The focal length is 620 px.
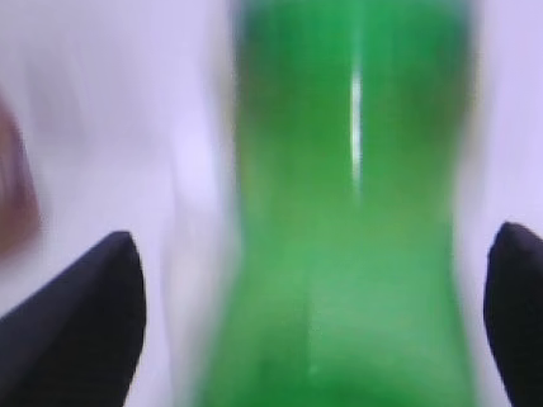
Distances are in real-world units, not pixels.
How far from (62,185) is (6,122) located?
0.123m

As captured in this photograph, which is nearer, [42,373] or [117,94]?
[42,373]

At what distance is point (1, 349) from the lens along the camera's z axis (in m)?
0.085

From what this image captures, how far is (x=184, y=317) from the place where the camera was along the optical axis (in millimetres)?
356

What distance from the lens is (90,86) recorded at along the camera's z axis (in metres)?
0.418

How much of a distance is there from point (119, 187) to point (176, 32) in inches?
4.92

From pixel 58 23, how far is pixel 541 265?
366 mm

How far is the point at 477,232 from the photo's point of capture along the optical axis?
41.9 centimetres

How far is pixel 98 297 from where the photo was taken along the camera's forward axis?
10.3cm

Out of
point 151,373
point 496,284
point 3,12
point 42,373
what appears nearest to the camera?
point 42,373

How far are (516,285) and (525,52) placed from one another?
306mm

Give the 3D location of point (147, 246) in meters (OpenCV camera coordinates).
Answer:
(-0.077, 0.026, 0.403)

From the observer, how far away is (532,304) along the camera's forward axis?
98 mm

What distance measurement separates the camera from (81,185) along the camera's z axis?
1.496 ft

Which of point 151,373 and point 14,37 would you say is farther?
point 14,37

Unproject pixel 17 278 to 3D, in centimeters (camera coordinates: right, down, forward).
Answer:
(-14.3, 4.1, 37.4)

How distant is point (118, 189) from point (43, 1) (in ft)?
0.441

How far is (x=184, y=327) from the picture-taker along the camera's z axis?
350 mm

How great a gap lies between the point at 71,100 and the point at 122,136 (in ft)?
0.130

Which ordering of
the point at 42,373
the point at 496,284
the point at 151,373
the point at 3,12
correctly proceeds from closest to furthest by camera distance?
the point at 42,373 < the point at 496,284 < the point at 151,373 < the point at 3,12

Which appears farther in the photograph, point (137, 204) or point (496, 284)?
point (137, 204)

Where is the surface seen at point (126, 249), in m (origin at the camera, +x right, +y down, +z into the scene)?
(-0.025, 0.008, 0.114)

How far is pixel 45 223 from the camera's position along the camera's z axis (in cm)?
42.3
